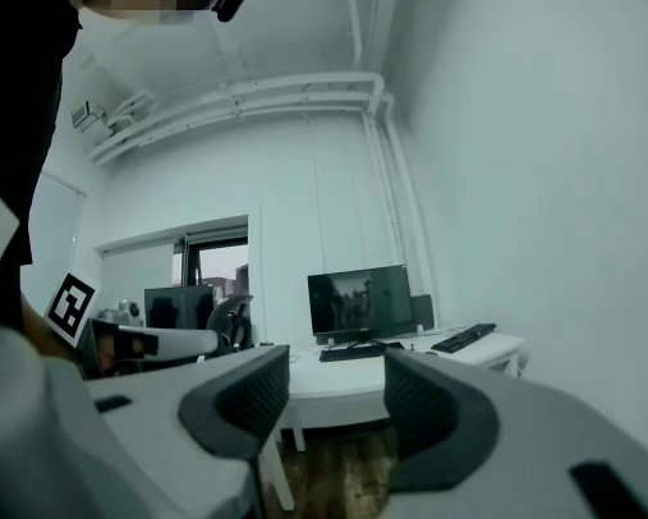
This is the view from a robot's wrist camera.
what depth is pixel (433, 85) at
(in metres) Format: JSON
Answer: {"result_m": 1.0}
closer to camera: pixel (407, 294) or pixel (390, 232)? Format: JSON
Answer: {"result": "pixel (407, 294)"}
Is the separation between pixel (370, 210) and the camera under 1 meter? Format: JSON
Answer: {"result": false}
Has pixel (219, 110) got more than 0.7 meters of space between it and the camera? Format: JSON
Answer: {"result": true}
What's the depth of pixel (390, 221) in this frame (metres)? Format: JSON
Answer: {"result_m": 1.3}
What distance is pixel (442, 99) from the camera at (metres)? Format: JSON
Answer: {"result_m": 1.0}
